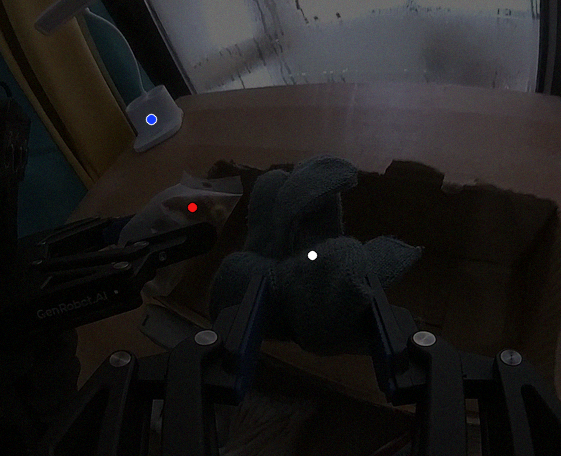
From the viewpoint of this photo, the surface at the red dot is seventeen centimetres away.
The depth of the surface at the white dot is twelve centimetres.
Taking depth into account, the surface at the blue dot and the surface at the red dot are forty-one centimetres apart.
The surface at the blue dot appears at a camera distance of forty-nine centimetres.
